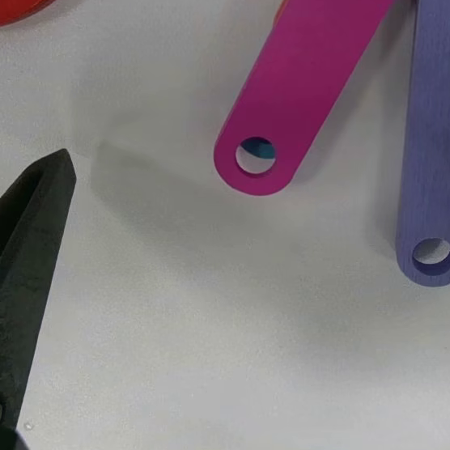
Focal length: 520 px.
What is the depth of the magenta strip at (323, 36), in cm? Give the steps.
Actual size ≈ 2.1 cm
Edges: (277, 12), (361, 56)
Size in pixels = √((361 − 277)² + (56 − 12)²) = 95 px
Distance from the camera = focal length × actual size ÷ size in pixels = 520 × 2.1 ÷ 95 = 11.5 cm
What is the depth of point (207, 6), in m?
0.121
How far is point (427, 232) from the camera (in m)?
0.132
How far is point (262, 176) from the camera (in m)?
0.124
